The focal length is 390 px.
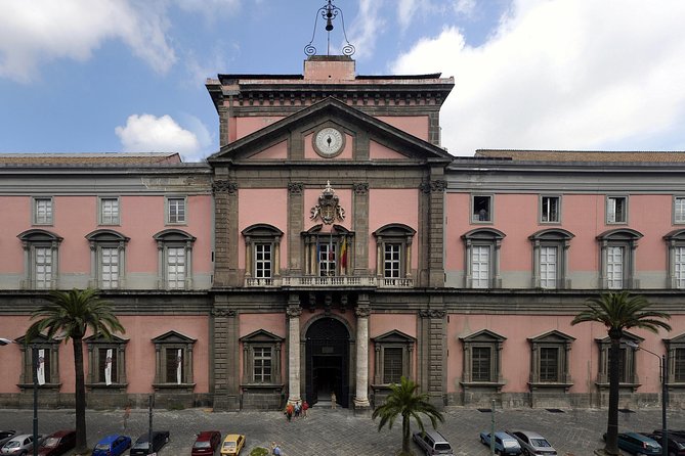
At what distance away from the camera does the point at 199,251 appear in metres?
28.5

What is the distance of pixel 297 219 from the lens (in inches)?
1105

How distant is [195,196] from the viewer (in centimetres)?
2873

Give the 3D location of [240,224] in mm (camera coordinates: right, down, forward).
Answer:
(-7459, -261, 28188)

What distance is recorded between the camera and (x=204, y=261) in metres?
28.5

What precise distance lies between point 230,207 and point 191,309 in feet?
26.2

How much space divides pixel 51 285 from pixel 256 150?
18.0m

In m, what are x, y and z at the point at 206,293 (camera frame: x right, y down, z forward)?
(-9.81, 4.76, 27.86)

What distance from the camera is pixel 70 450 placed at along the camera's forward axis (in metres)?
22.3

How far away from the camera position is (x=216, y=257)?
27.7 meters

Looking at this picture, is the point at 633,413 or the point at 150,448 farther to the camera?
the point at 633,413

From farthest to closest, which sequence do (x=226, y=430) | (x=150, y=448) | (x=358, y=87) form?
1. (x=358, y=87)
2. (x=226, y=430)
3. (x=150, y=448)

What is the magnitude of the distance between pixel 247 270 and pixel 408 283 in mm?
11649

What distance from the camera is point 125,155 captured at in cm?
3744

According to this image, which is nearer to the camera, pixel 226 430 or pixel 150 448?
pixel 150 448

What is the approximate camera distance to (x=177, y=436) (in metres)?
23.7

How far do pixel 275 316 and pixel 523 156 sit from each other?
25.3m

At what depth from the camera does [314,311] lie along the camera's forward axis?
91.2 ft

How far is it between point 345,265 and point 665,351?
24.0 meters

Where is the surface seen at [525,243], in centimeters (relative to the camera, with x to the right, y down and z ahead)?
(1354, 117, 2858)

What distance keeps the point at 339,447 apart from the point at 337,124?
2115 cm

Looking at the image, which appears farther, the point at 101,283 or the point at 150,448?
the point at 101,283

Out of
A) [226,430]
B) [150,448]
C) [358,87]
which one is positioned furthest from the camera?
[358,87]
